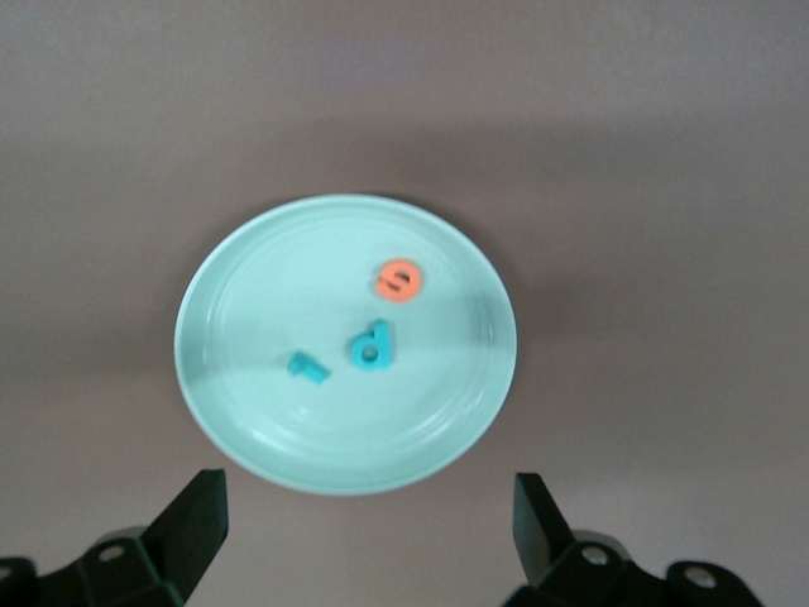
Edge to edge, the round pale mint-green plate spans twenty centimetres.
